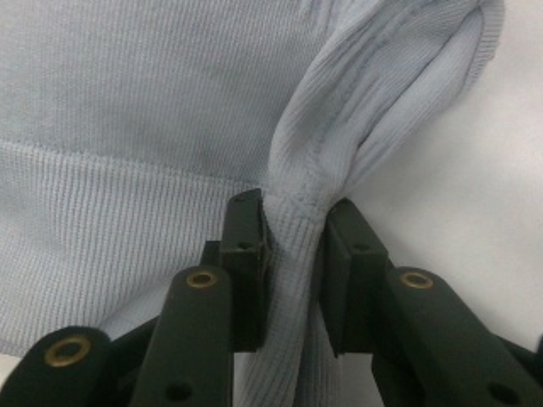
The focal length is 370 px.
Query: Can you tell how far the cloth located at (299, 221) is from the camera? Use a full sentence.
Result: The estimated depth of the cloth located at (299, 221) from the camera is 0.092m.
Query: How far into the scene is the point at (330, 55), counting from the camera? Use a full sentence.
Result: The depth at the point at (330, 55) is 0.100m.
Query: How far is the cloth located at (299, 221) to the point at (17, 43)? Use a full sentence.
Result: The 3D distance between the cloth located at (299, 221) and the point at (17, 43) comes to 0.090m.
Query: Is the point at (515, 375) less than 0.1m from the camera?
Result: Yes.
Query: what depth is the point at (82, 253) at
Use a full sentence.
Result: From the lens, the point at (82, 253) is about 0.102m away.
Query: Range to the point at (409, 124)? Use a full sentence.
Result: The point at (409, 124) lies at roughly 0.110m from the camera.
Query: Find the depth of the point at (138, 304). Use a full sentence.
Result: Relative to the camera, the point at (138, 304) sits at a depth of 0.106m.
Query: How far back from the lens is the point at (17, 43)? Use a full sentence.
Result: The distance between the lens and the point at (17, 43) is 0.096m.
